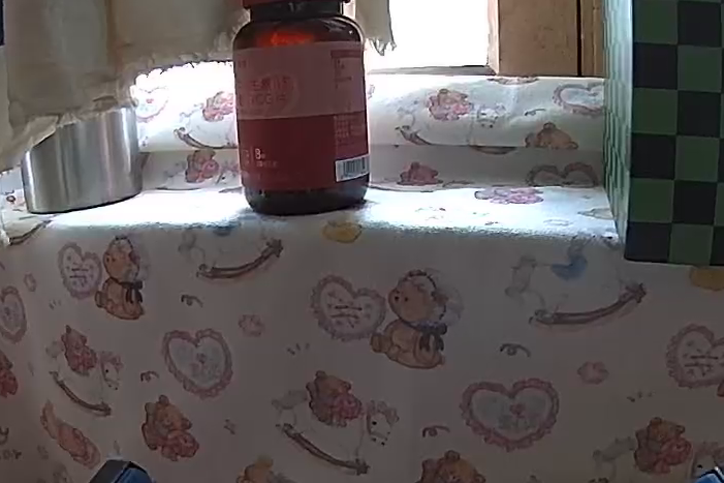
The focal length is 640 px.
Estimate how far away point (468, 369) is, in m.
0.233
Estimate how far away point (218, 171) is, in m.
0.351
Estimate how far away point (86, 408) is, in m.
0.287
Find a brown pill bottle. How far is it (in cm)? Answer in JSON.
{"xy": [296, 57], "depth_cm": 23.5}
